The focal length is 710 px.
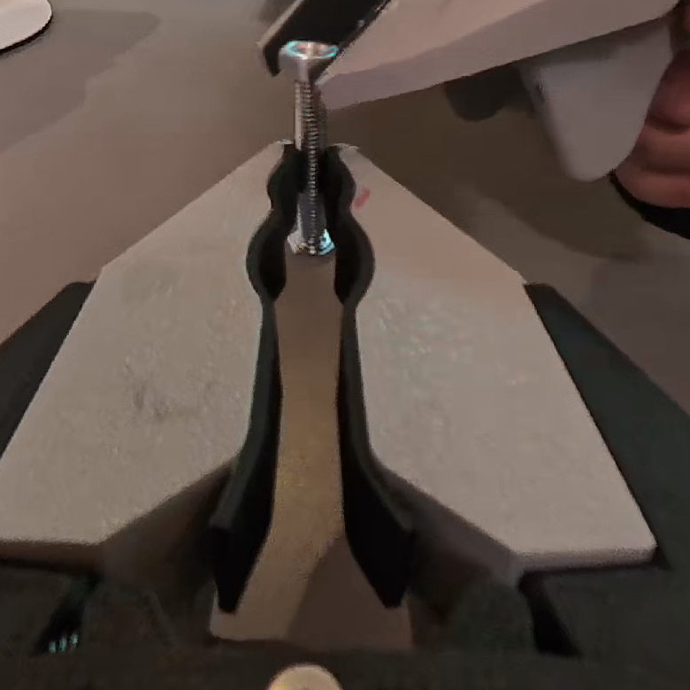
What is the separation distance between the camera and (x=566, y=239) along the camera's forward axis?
0.900 feet

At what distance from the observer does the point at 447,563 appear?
0.073 m

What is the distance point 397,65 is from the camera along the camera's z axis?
0.115 metres

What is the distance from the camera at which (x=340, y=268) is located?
0.375 ft

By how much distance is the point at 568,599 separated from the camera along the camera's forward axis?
6.6cm

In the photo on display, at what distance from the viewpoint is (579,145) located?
146 millimetres

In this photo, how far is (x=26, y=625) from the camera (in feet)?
0.205

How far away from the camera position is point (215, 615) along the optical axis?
0.198 m

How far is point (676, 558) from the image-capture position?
2.74 inches
